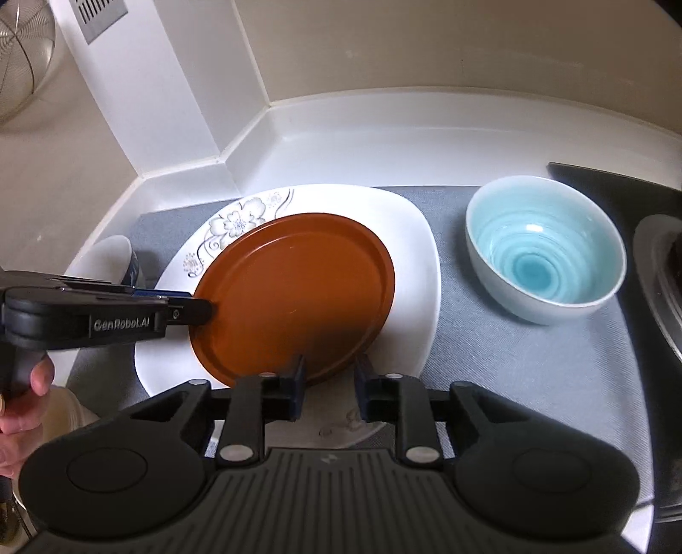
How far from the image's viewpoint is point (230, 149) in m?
0.33

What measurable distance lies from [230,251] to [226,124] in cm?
19.1

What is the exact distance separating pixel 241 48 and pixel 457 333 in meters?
0.40

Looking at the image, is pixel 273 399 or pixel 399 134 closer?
pixel 273 399

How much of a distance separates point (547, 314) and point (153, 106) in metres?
0.40

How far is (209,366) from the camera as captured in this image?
6.70 inches

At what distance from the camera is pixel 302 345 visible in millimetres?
172

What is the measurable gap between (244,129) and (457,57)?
276 millimetres

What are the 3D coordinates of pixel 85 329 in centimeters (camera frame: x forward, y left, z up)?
(9.5, 9.7, -1.7)

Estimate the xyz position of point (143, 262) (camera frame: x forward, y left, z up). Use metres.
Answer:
(0.298, 0.208, 0.027)

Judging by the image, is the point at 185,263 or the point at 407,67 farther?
the point at 407,67

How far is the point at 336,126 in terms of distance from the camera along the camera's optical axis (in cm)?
39.0

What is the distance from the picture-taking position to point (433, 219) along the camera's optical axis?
0.835 ft

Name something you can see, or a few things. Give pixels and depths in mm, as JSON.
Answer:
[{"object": "white floral plate", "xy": [409, 238], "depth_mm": 208}, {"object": "grey mat", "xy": [490, 362], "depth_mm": 180}, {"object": "white bowl", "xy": [111, 260], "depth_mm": 239}, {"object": "brown plate", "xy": [298, 290], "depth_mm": 197}, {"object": "light blue bowl", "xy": [545, 264], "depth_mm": 205}]

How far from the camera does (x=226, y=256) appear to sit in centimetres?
21.7

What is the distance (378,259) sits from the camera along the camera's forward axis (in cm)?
19.8

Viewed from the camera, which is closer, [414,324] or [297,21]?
[414,324]

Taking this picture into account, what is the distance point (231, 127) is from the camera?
1.061 feet
